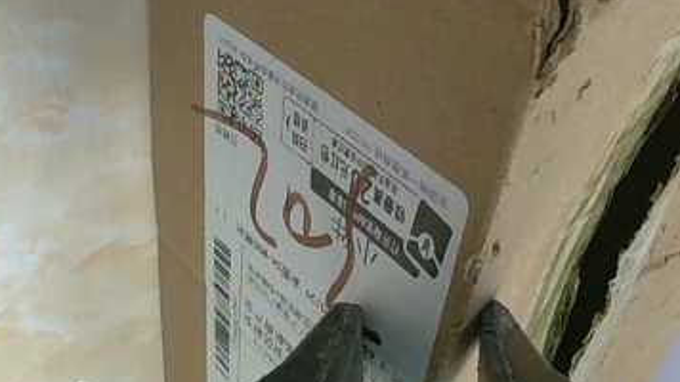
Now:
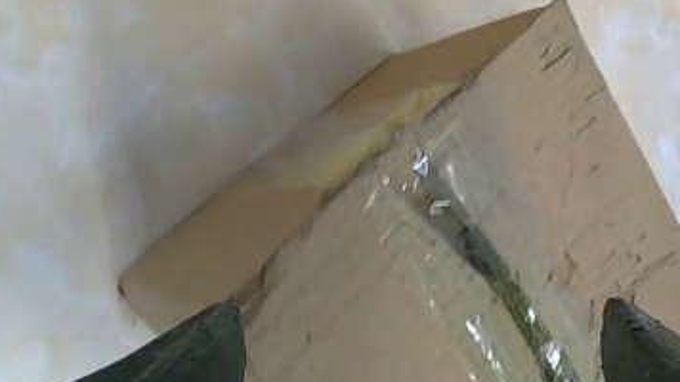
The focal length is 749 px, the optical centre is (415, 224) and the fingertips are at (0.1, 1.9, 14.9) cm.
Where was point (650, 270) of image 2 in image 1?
out of view
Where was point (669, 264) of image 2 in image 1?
out of view
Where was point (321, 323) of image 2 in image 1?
[598, 82]
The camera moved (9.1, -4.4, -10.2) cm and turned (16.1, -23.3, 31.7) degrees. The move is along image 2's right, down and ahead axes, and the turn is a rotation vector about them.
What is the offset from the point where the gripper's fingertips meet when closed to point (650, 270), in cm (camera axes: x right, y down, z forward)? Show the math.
Match in image 1: out of view, so can't triangulate
Depth ≈ 28.9 cm
Right of the camera = (x - centre x) * depth / focal length = (650 - 415) * 28.9 / 749 = 9.1 cm
Down from the camera = (y - centre y) * depth / focal length = (270 - 224) * 28.9 / 749 = 1.8 cm
Offset = (right, down, depth) - fingertips = (9.1, 1.8, 28.9) - (0.1, 1.9, 14.9) = (9.0, -0.1, 14.0) cm
Between the fingers? no
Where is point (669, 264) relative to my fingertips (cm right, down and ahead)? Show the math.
Match in image 1: out of view, so can't triangulate
Depth ≈ 29.4 cm
Right of the camera = (x - centre x) * depth / focal length = (669 - 415) * 29.4 / 749 = 10.0 cm
Down from the camera = (y - centre y) * depth / focal length = (264 - 224) * 29.4 / 749 = 1.6 cm
Offset = (right, down, depth) - fingertips = (10.0, 1.6, 29.4) - (0.1, 1.9, 14.9) = (9.9, -0.3, 14.5) cm
Between the fingers? no
